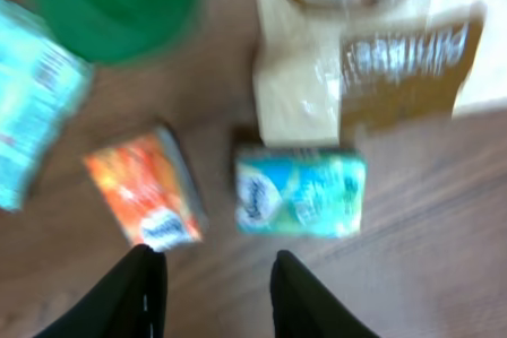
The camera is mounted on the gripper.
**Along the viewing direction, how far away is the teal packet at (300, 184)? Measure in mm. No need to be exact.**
214

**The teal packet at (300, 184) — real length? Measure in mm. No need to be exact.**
73

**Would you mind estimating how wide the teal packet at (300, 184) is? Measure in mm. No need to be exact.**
52

